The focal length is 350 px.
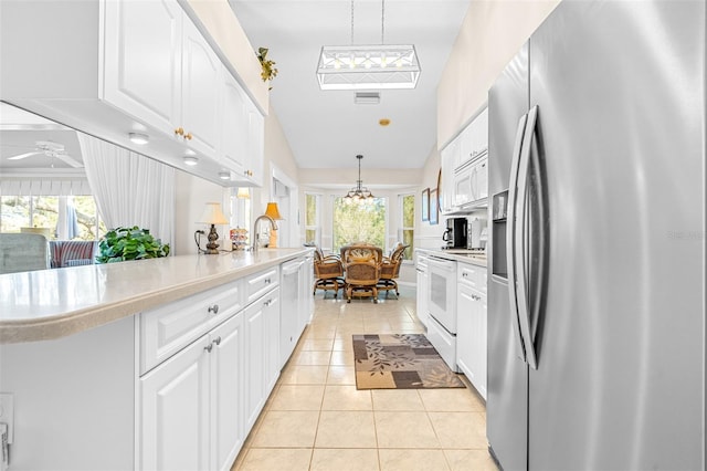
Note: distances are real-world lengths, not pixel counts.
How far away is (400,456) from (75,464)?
1381mm

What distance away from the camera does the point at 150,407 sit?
34.8 inches

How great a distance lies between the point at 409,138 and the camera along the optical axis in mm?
6301

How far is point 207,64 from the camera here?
1.93 m

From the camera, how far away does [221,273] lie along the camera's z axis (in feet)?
4.40

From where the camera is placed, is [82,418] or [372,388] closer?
[82,418]

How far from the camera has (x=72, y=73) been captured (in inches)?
45.0

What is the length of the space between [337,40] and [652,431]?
164 inches

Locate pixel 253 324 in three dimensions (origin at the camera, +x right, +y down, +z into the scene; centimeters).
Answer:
(-51, 46, 179)

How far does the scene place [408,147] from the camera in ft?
21.7

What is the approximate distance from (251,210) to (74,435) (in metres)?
3.48

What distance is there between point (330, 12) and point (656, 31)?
330 cm

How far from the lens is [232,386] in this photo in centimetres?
148

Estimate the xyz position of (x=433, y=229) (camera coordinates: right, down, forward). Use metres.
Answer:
(1.46, -0.11, 6.38)

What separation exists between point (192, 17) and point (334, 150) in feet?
16.7

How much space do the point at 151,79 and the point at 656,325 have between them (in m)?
1.78

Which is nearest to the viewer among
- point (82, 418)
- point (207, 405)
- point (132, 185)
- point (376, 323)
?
point (82, 418)

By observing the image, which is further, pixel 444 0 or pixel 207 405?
pixel 444 0

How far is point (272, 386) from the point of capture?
7.34 ft

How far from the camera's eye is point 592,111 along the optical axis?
90 centimetres

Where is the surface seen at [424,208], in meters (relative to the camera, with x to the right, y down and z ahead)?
(1.46, -0.55, 7.14)

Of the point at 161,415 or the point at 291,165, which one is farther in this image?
the point at 291,165

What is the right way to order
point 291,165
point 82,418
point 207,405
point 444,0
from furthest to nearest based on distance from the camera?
point 291,165, point 444,0, point 207,405, point 82,418
